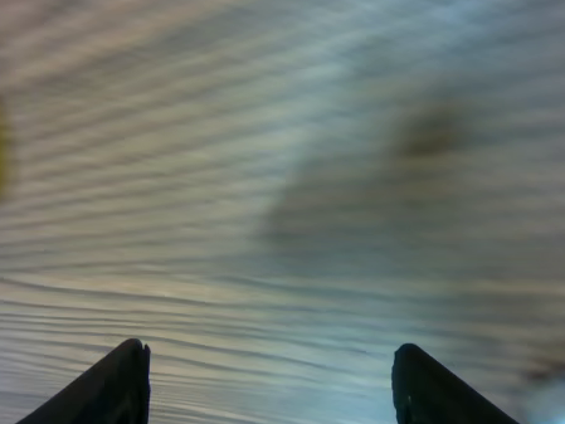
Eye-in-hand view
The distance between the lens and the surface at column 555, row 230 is 135 millimeters.
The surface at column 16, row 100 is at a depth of 177 millimeters.
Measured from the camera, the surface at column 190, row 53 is 151 millimeters away.
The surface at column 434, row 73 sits 132 millimeters from the camera.
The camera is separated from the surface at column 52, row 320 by 207 millimeters.
